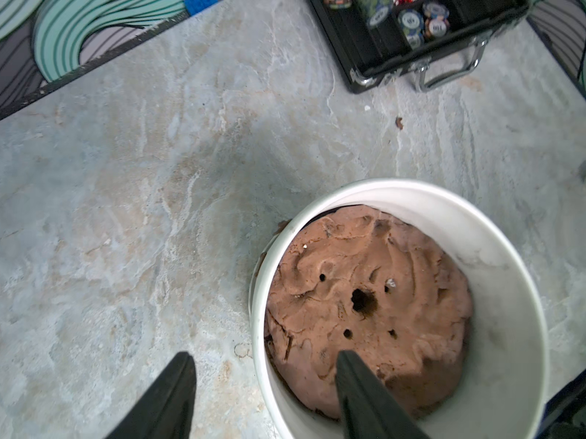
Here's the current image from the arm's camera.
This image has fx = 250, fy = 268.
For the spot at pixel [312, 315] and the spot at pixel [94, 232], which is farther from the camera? The spot at pixel [94, 232]
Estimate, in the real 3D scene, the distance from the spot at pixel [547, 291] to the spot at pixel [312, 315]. Approx. 37.7 centimeters
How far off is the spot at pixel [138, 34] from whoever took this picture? Approx. 34.0 centimeters
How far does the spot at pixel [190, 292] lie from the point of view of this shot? Approx. 30.4 centimeters
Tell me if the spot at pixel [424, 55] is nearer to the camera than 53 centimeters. Yes
